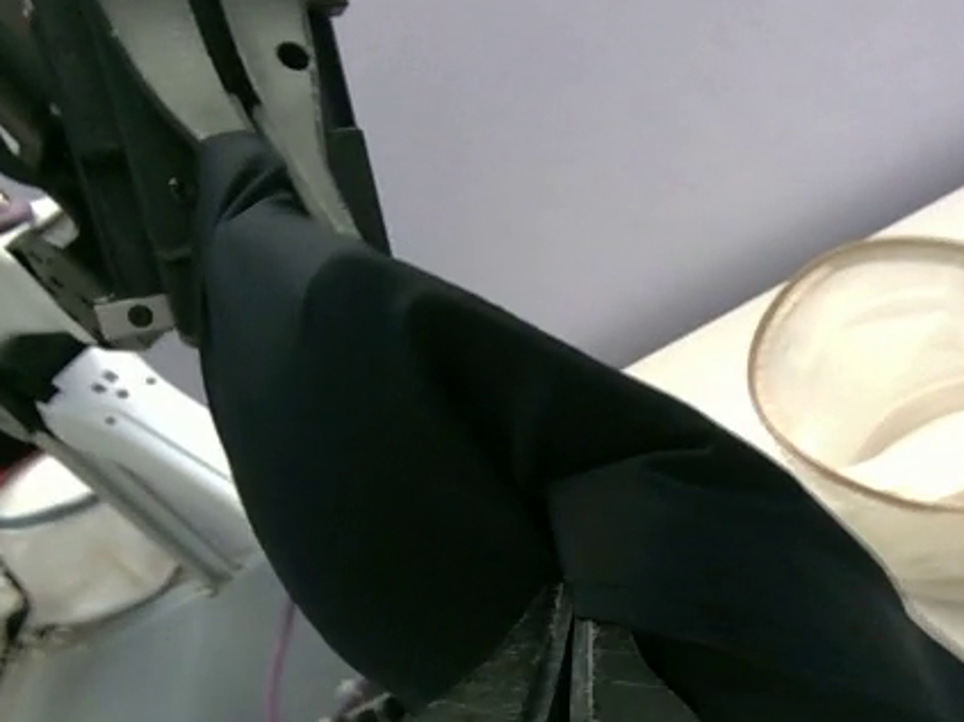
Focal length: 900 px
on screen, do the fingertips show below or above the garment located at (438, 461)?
below

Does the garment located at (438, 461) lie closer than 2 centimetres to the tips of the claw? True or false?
false

